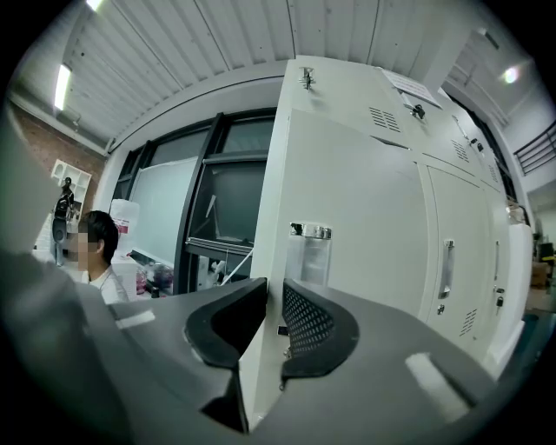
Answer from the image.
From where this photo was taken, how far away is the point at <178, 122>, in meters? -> ~1.314 m
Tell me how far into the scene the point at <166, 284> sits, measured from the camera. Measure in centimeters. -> ~119.9 cm
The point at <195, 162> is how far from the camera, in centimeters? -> ~126.4 cm
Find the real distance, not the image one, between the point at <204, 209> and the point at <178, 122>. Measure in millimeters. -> ~1433 mm
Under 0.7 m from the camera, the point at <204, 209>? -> no
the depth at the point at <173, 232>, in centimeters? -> ~113.1 cm
